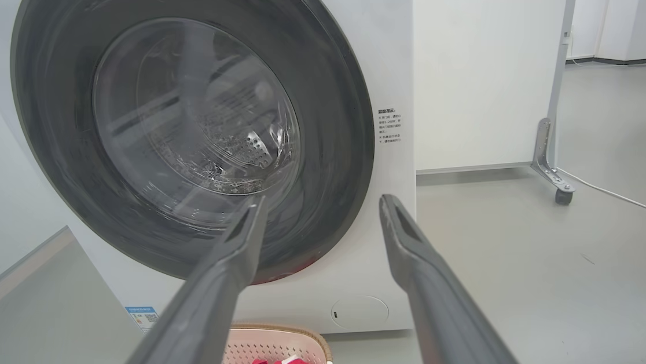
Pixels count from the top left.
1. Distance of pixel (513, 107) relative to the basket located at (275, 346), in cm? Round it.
105
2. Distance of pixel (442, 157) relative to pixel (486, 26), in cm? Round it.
44
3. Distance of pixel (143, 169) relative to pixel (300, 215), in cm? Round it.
27
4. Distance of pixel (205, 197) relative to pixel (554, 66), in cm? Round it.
112
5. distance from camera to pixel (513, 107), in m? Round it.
0.98
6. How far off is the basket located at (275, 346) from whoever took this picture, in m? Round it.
0.49
